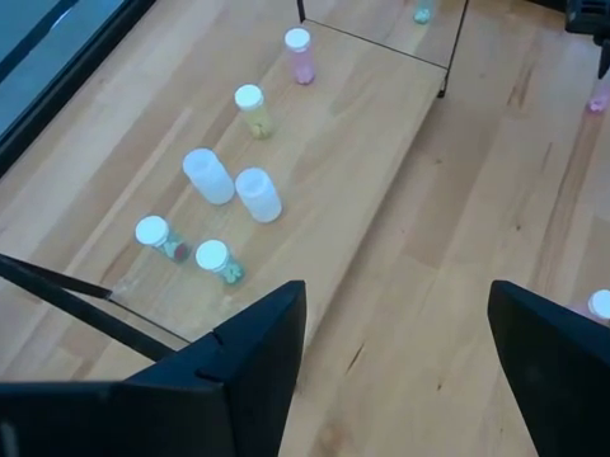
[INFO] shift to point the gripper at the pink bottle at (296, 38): Left 7.7 cm, up 10.0 cm
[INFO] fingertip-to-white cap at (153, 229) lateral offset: Left 19.1 cm
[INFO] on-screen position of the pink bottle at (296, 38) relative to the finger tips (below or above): Above
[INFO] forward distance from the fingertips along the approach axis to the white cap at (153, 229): 24.1 cm
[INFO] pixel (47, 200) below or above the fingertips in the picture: Above
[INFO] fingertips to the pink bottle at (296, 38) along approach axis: 38.3 cm
